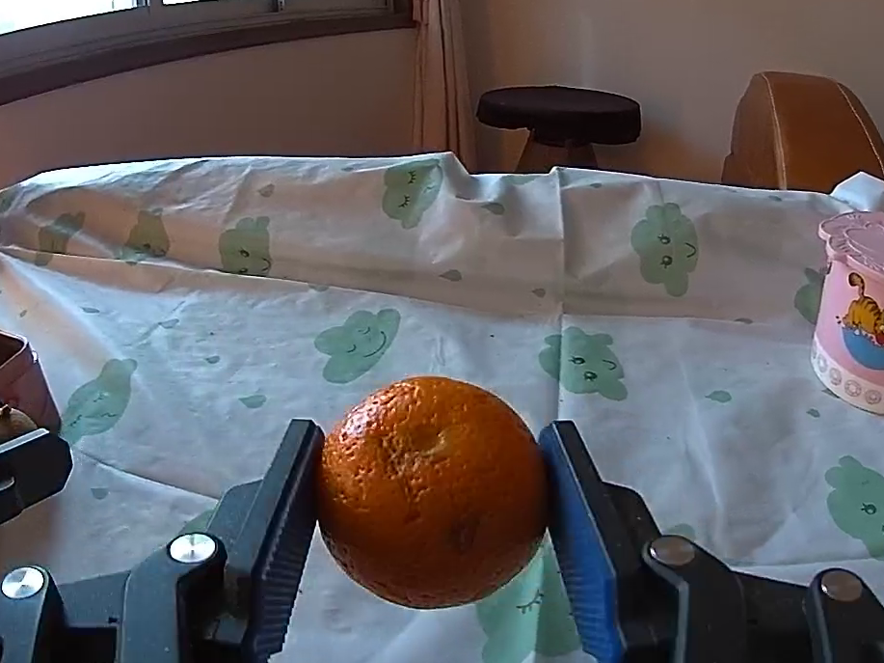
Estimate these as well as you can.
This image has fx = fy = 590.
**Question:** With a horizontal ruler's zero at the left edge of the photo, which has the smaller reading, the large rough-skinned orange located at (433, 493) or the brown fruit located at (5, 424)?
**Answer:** The brown fruit

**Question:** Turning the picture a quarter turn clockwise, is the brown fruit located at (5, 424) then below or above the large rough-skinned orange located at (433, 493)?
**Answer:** Above

